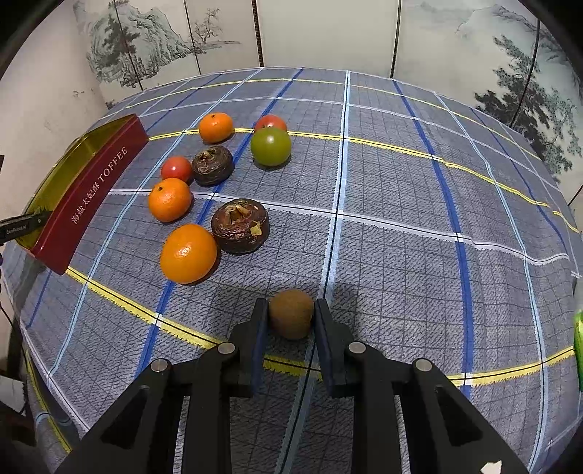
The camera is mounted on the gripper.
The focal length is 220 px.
distance camera to the checked cloth at column 400, row 204 ... 164 millimetres
camera depth of the surface at column 218, row 356 ... 70 millimetres
the surface at column 396, row 119 vs the small brown fruit at column 291, row 318 depth delta ... 139 millimetres
closer to camera (the surface at column 145, row 177 vs the surface at column 439, row 205) ... The surface at column 439, row 205
the surface at column 321, row 226 camera depth ... 156 millimetres
